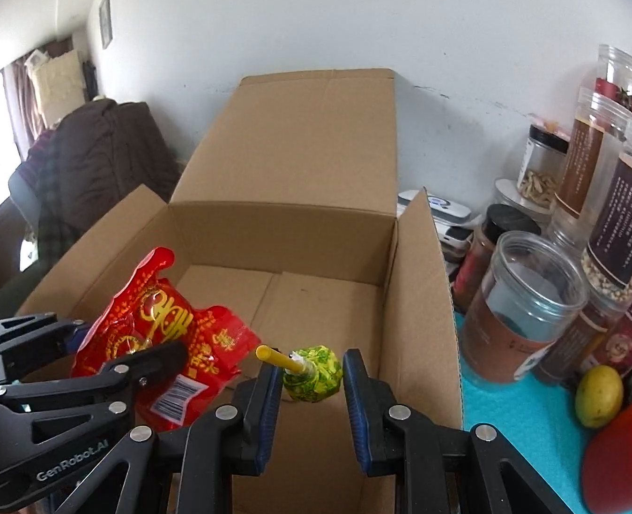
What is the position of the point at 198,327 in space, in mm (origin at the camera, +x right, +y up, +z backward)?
(-69, -40, -155)

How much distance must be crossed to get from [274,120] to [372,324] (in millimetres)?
251

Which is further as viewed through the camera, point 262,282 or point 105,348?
point 262,282

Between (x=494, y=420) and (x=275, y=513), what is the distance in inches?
7.22

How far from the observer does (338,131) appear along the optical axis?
0.29 m

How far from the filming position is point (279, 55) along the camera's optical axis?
445 mm

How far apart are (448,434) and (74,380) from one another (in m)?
0.14

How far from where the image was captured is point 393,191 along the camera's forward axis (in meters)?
0.25

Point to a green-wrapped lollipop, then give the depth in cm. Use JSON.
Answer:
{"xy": [315, 373], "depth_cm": 10.8}

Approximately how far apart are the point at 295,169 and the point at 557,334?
0.875 ft

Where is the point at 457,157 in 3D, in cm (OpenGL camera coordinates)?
(18.8, 13.6, -33.8)

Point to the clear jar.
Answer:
(525, 307)

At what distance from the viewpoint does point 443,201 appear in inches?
14.11

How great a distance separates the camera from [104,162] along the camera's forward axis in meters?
0.55

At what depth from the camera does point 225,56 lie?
1.764 feet

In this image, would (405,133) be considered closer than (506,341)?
No

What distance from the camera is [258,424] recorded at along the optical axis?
0.07 metres

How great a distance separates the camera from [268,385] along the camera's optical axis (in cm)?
8.9
